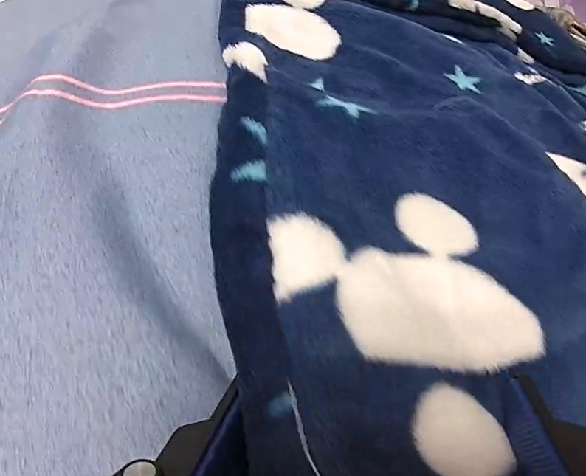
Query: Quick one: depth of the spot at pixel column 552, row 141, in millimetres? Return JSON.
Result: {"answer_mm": 223}
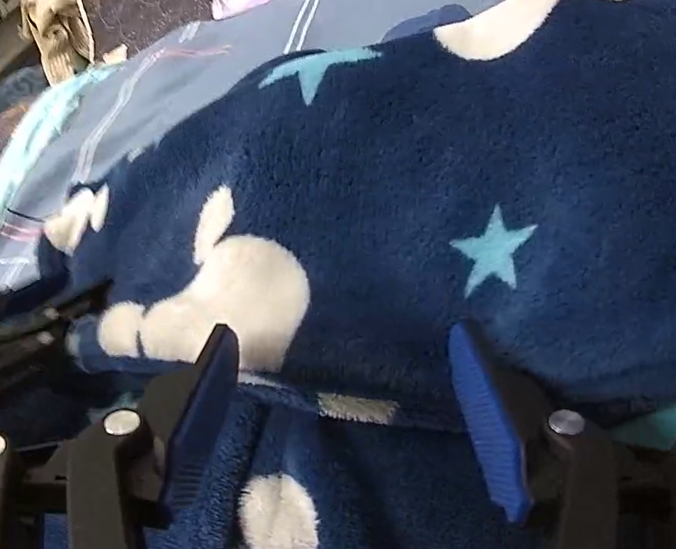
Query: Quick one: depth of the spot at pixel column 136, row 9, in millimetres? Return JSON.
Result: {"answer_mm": 957}
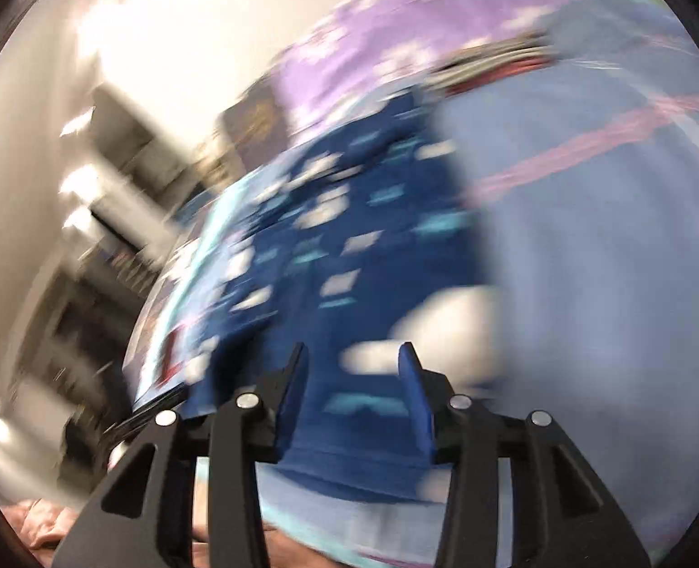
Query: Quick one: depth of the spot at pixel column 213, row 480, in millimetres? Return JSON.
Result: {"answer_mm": 46}
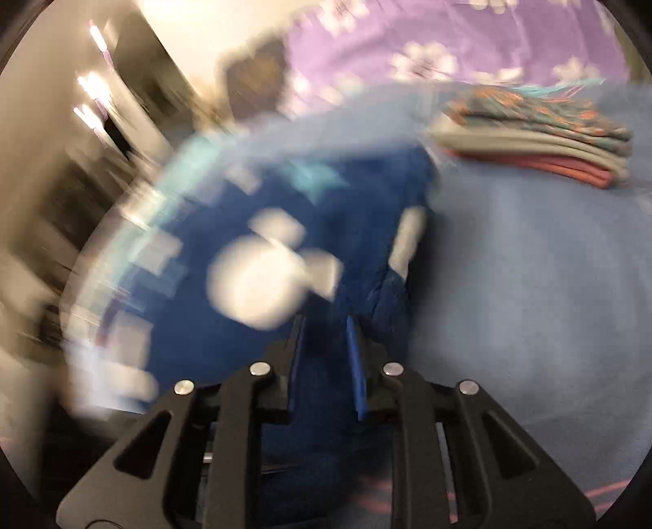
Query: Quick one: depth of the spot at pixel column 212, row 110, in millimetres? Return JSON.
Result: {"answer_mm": 1161}
